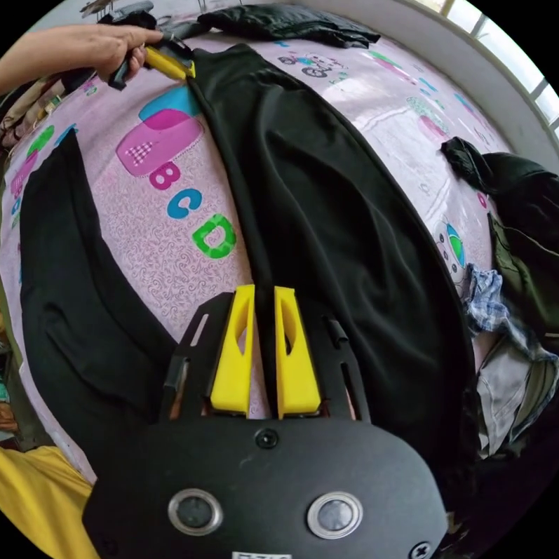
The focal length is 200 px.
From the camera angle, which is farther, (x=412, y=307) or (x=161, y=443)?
(x=412, y=307)

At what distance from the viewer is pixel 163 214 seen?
7.20 inches

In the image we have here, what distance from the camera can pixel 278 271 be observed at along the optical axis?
176 millimetres

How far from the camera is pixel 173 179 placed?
0.629ft

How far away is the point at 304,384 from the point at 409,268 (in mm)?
204

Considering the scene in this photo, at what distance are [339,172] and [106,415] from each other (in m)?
0.371

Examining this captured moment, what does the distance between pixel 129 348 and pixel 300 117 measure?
347 millimetres

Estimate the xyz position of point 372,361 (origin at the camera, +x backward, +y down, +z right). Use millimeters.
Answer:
(-169, 78, 91)

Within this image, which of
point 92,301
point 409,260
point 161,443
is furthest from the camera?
point 409,260

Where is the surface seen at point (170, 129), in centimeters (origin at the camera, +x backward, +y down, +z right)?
(-20.6, -21.8, -15.2)

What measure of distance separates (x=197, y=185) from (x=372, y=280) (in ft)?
0.703

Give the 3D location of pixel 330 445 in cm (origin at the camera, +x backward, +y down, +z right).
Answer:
(-4.1, 4.5, 1.5)

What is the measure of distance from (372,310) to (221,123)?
0.932ft

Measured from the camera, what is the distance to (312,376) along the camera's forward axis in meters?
0.067

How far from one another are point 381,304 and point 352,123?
27.3cm

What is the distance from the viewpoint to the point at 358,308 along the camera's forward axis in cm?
18.1

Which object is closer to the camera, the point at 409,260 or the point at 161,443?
the point at 161,443

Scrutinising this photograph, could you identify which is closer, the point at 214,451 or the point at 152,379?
the point at 214,451

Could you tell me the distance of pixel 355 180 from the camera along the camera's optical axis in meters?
0.207

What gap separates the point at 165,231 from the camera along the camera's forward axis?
18.0cm

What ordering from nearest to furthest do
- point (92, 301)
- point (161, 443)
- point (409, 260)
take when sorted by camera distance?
point (161, 443)
point (92, 301)
point (409, 260)

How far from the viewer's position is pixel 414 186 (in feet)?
0.763

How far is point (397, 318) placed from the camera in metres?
0.190
